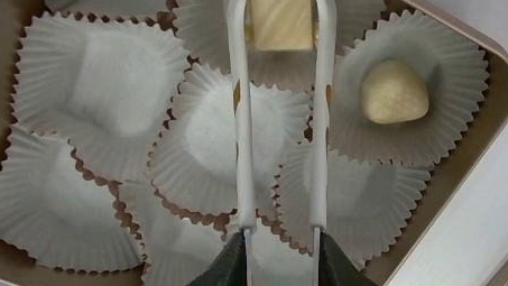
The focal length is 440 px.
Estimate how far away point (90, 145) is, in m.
0.204
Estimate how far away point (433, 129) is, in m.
0.203
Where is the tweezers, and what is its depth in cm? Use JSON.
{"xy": [316, 113], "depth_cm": 15.2}
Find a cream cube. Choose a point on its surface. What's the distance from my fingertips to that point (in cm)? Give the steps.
Where the fingertips would meet: pixel (282, 243), depth ≈ 14.9 cm
Cream cube: pixel (278, 16), depth ≈ 16.6 cm
Forward = object depth − fingertip depth = 16.6 − 14.9 = 1.7 cm
Right of the fingertips ≈ -0.2 cm
Down from the fingertips ≈ -8.4 cm
Straight-line distance = √(forward² + right² + down²) = √(1.7² + (-0.2)² + (-8.4)²) = 8.6 cm
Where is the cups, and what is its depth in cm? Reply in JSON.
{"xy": [100, 98], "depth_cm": 21.4}
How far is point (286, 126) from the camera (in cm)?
22.0
